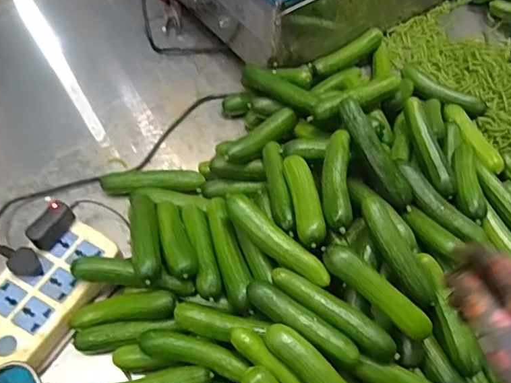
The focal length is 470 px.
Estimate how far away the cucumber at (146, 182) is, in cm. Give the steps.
Edge pixels: (100, 184), (205, 179)
Actual span ≈ 14.1 cm
Span in the image = √((205 − 100)² + (184 − 179)²) = 105 px
Distance = focal length × actual span / span in the image = 470 × 14.1 / 105 = 63.1 cm
